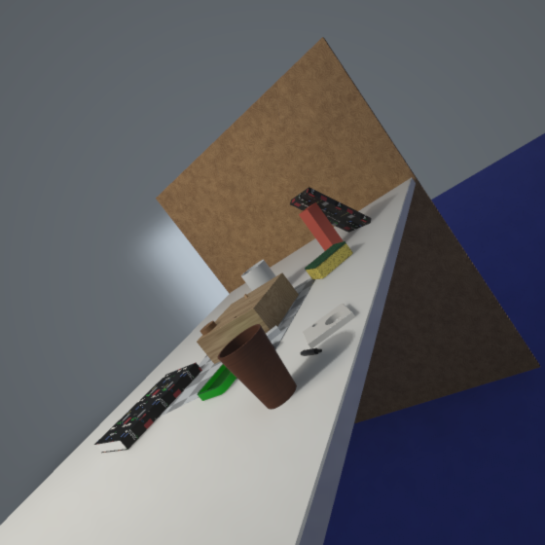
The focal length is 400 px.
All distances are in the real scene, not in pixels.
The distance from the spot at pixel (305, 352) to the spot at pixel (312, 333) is 53 mm.
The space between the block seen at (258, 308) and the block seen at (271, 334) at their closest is 10 mm.
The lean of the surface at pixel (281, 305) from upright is 0°.
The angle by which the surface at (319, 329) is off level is 0°.
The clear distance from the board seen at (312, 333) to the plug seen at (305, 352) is 10 mm.
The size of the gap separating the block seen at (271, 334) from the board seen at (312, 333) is 115 mm.
